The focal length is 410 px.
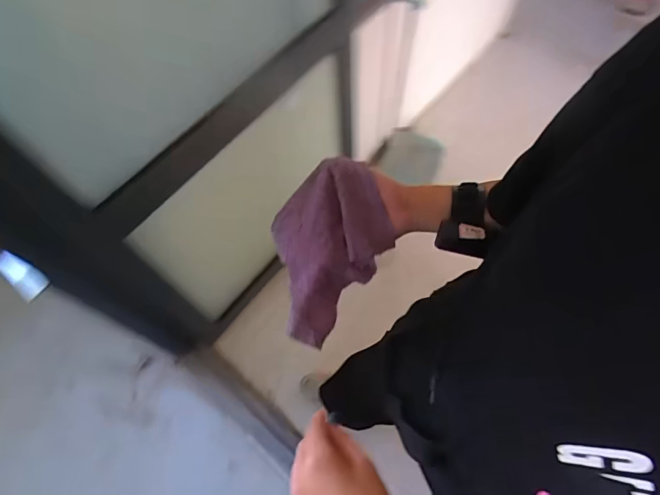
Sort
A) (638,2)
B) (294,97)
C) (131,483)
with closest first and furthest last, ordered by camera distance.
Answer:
1. (294,97)
2. (131,483)
3. (638,2)

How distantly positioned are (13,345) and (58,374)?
0.521ft

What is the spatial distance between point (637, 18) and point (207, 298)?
2.191 metres

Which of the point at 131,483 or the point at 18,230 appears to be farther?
the point at 131,483

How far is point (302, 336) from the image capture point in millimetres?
477

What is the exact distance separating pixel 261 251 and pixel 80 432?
83.3cm

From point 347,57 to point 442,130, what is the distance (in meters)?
0.848

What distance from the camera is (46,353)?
131.4 cm

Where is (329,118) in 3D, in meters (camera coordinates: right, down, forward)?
(-0.003, -0.369, 1.166)

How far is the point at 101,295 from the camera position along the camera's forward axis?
86.9 cm

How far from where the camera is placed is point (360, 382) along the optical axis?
1.090 metres

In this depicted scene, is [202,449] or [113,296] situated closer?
[113,296]

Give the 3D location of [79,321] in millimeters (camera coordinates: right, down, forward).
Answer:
(-815, 242, 1326)

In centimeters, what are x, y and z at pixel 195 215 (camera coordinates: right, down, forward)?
(-39.7, -9.5, 120.0)

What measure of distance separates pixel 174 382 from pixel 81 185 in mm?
877

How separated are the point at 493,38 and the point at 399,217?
1702mm

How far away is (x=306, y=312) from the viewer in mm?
473

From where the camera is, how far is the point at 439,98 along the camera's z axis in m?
1.755

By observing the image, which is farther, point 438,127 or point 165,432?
point 438,127

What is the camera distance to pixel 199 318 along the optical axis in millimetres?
1305

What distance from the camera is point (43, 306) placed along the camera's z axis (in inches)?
50.47

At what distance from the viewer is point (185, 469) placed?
4.399 feet

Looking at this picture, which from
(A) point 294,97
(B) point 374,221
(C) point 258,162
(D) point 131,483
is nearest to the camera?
(B) point 374,221
